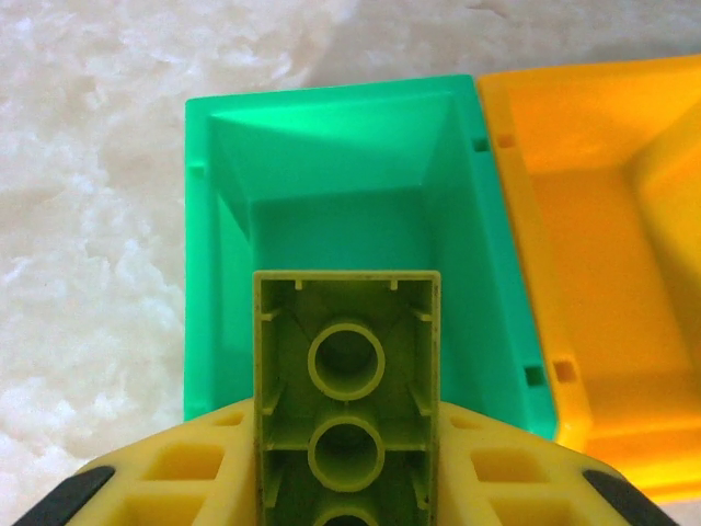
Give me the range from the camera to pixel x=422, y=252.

about 23.6 cm

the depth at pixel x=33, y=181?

about 25.3 cm

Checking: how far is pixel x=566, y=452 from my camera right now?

about 6.9 cm

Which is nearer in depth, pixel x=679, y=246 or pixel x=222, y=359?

pixel x=222, y=359

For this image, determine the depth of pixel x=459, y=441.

about 7.2 cm

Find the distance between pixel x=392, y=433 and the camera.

about 7.6 cm

